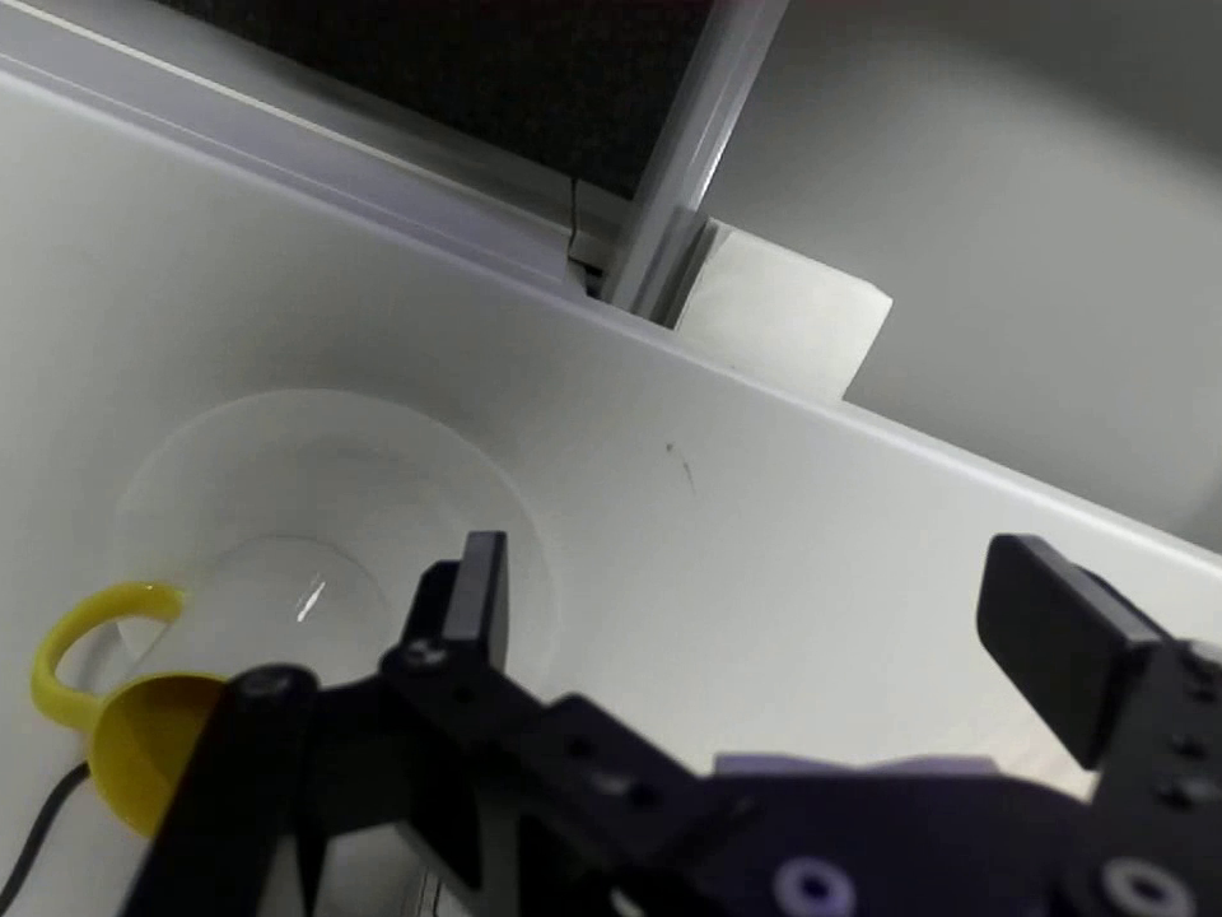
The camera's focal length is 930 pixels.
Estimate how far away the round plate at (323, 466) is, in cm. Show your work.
Real span ≈ 16.5 cm
Edge pixels: (144, 463), (545, 563)
Span in the image = √((545 − 144)² + (563 − 463)²) = 413 px
Distance from the camera = focal length × real span / span in the image = 930 × 16.5 / 413 = 37.2 cm
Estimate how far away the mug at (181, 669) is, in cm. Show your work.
Real span ≈ 11.3 cm
Edge pixels: (86, 740), (339, 552)
Span in the image = √((339 − 86)² + (740 − 552)²) = 315 px
Distance from the camera = focal length × real span / span in the image = 930 × 11.3 / 315 = 33.4 cm
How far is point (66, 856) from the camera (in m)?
0.457
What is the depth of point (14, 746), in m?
0.431
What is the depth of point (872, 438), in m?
0.374
